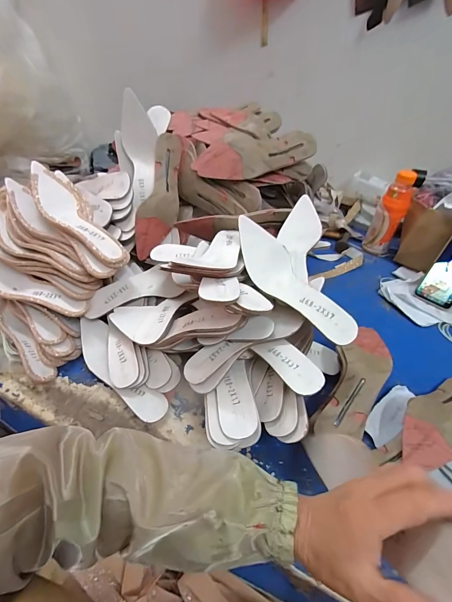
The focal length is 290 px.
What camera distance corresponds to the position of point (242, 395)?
393mm

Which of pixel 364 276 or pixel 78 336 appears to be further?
pixel 364 276

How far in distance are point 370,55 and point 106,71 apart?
0.94 meters

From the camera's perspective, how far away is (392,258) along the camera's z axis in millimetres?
767

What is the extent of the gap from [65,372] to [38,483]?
0.32 m

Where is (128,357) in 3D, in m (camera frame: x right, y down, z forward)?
(-0.161, 0.097, 0.466)

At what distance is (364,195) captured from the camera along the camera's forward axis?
90.4 centimetres

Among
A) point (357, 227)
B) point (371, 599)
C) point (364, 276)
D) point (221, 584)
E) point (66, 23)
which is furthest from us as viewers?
point (66, 23)

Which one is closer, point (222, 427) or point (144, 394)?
point (222, 427)

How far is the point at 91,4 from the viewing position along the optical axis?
1036 millimetres

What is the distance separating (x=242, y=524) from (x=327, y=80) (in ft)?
3.39

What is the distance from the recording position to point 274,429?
0.38 meters

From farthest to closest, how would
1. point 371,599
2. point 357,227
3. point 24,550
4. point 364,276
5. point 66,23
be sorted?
1. point 66,23
2. point 357,227
3. point 364,276
4. point 24,550
5. point 371,599

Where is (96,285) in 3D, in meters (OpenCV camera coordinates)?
(-0.234, -0.023, 0.522)

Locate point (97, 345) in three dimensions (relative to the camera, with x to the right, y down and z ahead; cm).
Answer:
(-23.3, 8.6, 51.5)

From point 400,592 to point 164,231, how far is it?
561mm

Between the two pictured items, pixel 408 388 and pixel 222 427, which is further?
pixel 408 388

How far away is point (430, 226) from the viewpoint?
26.58 inches

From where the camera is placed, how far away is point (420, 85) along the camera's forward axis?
788 mm

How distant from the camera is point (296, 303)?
16.39 inches

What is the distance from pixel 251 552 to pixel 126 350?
1.094 feet

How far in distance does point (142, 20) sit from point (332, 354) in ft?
4.24

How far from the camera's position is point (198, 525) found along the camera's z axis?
0.760 feet
